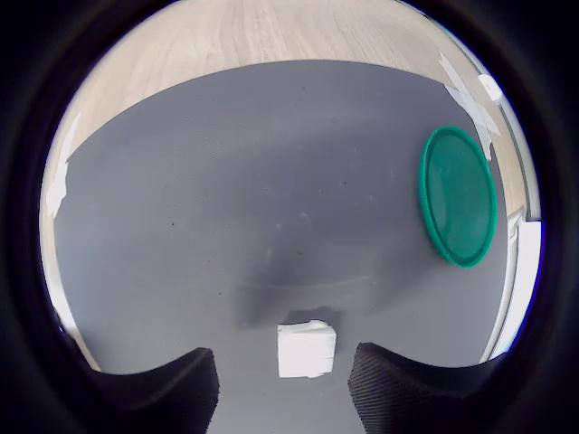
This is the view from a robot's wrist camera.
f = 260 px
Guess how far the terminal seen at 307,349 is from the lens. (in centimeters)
9.4 cm
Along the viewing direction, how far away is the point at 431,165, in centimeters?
11.1 cm
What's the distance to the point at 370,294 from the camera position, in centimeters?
10.8 cm
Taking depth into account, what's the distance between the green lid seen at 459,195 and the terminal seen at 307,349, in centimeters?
11.6 cm
